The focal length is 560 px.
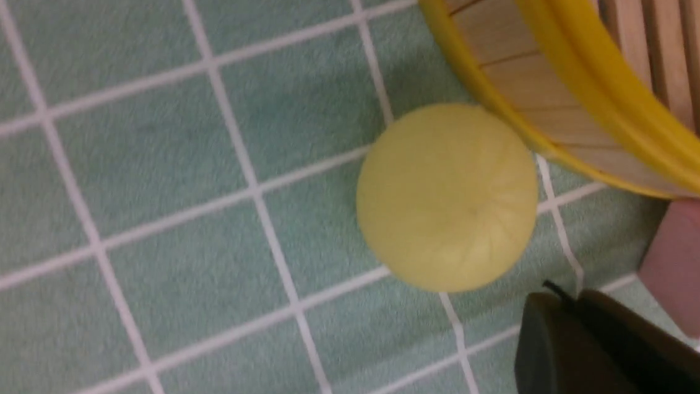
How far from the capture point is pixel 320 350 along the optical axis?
19.2cm

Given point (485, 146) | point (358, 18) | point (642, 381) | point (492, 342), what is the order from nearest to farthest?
point (642, 381)
point (485, 146)
point (358, 18)
point (492, 342)

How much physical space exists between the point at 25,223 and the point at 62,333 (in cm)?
3.6

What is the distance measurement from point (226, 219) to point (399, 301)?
6.7 centimetres

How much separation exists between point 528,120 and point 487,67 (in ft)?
0.079

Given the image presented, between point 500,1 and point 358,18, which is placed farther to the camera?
point 358,18

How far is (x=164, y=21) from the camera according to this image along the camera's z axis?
0.559 ft

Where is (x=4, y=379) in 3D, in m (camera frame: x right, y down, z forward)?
(-0.105, 0.056, 0.171)

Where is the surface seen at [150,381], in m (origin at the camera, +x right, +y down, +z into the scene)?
(-0.064, 0.060, 0.181)

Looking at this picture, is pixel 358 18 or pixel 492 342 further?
pixel 492 342

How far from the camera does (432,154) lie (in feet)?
0.524

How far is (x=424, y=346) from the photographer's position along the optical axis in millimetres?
201

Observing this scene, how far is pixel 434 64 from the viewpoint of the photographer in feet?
0.625

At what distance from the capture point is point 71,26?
0.541 feet

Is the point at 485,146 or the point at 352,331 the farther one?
the point at 352,331

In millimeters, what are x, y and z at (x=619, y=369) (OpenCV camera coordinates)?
(43, 28, 91)

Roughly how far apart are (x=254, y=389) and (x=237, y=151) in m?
0.080

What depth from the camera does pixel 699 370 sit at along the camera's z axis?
3.50 inches

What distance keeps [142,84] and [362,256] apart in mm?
90

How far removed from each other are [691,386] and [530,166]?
0.317ft

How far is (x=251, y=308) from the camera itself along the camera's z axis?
186mm

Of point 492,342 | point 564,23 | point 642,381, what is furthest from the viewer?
point 492,342

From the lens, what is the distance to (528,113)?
0.178 m
